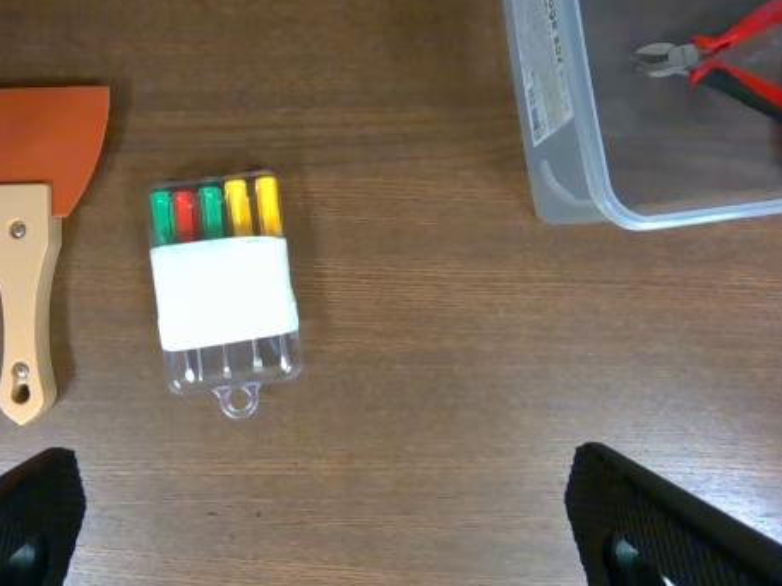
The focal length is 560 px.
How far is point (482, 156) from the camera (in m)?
0.309
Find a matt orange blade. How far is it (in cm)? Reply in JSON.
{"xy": [16, 134], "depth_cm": 29.9}
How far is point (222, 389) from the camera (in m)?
0.303
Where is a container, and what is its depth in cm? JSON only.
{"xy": [227, 304], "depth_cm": 28.2}
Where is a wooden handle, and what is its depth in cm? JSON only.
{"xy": [24, 227], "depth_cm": 29.8}
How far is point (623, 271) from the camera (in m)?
0.308
